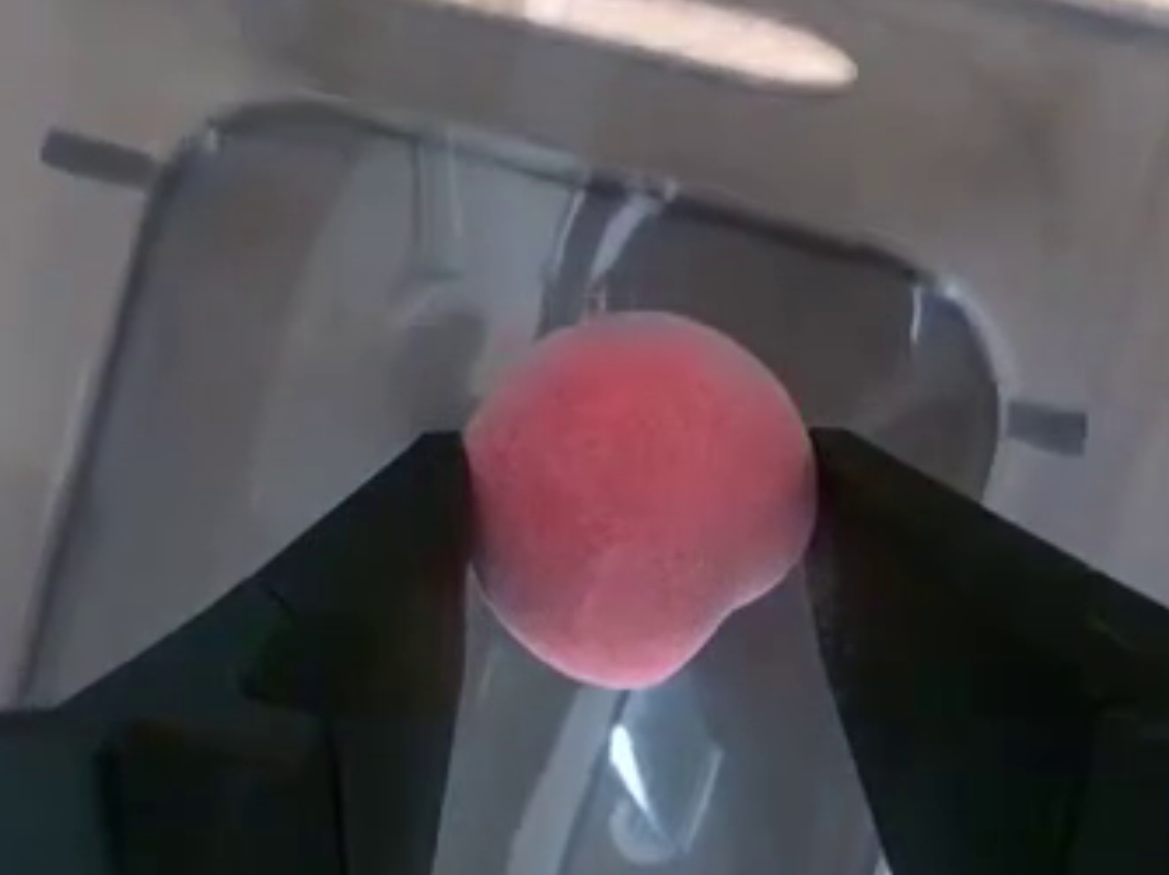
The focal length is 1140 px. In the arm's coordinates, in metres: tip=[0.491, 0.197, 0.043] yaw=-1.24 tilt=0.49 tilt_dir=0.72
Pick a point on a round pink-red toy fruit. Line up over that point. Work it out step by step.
Round pink-red toy fruit: pixel (638, 491)
Going straight down, the gripper lands at: (653, 477)
Offset right in the picture: about 0.000 m
Offset up in the picture: about 0.000 m
Picture right, in the arm's axes = (cos(yaw), sin(yaw)) = (cos(-1.24), sin(-1.24)) = (0.325, -0.946)
Picture up, in the arm's axes = (-sin(yaw), cos(yaw)) = (0.946, 0.325)
Move = offset right * picture right + offset up * picture up = 0.000 * (0.325, -0.946) + 0.000 * (0.946, 0.325) = (0.000, 0.000) m
Target = tip + move = (0.491, 0.197) + (0.000, 0.000) = (0.491, 0.197) m
Distance to move = sqrt(0.000^2 + 0.000^2) = 0.000 m
Lined up before the move (within 0.02 m)? 0.000 < 0.02, so yes
